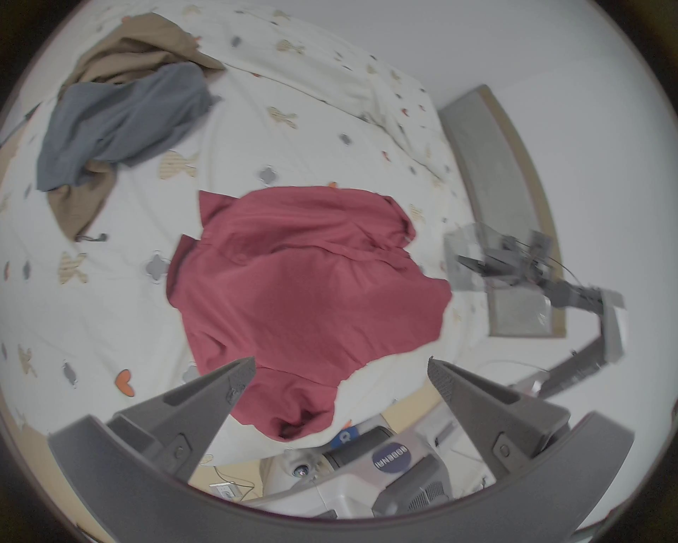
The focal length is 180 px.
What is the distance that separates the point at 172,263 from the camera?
0.173 meters

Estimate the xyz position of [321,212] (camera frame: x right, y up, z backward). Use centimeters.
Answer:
(-3.1, 10.4, -31.1)

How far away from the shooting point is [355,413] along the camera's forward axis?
337 millimetres

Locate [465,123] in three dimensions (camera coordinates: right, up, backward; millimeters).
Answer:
(807, 943, -815)

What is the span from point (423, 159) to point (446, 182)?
230 mm

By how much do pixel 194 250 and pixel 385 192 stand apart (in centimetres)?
45.9

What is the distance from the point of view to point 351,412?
1.090ft

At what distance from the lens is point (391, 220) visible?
0.368 m

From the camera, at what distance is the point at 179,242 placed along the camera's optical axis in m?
0.181

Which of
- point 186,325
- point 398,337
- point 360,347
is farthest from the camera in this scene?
point 398,337

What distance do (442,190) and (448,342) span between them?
1.996ft

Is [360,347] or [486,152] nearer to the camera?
[360,347]

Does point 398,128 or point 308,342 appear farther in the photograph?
point 398,128

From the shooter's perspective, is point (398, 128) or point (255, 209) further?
point (398, 128)

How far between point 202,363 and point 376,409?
38.1cm

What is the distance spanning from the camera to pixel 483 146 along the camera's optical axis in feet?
2.494

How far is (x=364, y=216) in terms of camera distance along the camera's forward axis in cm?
35.5

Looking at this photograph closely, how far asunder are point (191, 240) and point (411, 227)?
39.0 centimetres

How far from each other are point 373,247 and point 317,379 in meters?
0.265

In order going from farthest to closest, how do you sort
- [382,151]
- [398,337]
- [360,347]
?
[382,151]
[398,337]
[360,347]

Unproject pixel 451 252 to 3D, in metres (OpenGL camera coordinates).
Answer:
(0.388, 0.065, -0.569)

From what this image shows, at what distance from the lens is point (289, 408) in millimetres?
233

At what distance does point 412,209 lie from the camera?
1.745ft
